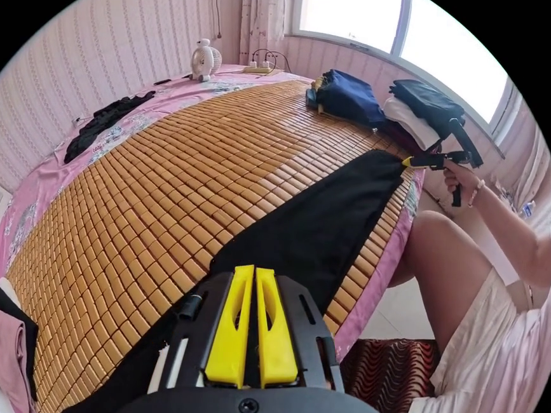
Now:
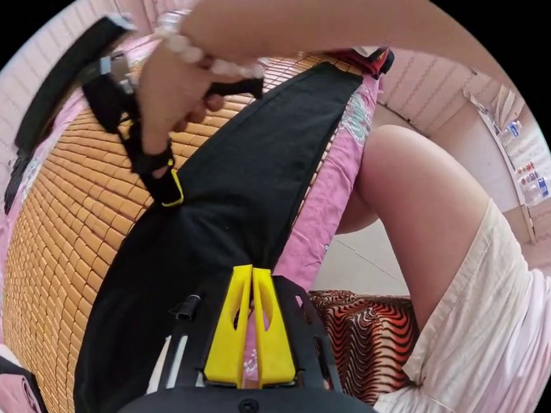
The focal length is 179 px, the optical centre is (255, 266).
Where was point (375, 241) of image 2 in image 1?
[393, 304]
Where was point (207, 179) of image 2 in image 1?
[329, 217]
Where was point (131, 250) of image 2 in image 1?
[264, 245]
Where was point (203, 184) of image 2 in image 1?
[326, 220]
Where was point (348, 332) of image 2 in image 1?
[386, 357]
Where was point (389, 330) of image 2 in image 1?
[420, 356]
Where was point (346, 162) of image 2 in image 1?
[404, 233]
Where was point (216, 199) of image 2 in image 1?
[335, 234]
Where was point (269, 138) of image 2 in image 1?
[365, 204]
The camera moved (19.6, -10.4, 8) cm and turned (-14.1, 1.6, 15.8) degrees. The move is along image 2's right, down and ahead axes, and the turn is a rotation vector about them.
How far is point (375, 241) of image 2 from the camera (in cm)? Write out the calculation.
In image 1: (393, 304)
Lens distortion: too large to triangulate
Depth by eye ≈ 97.9 cm
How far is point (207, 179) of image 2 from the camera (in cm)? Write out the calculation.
In image 1: (329, 217)
Lens distortion: too large to triangulate
Depth by eye ≈ 27.7 cm
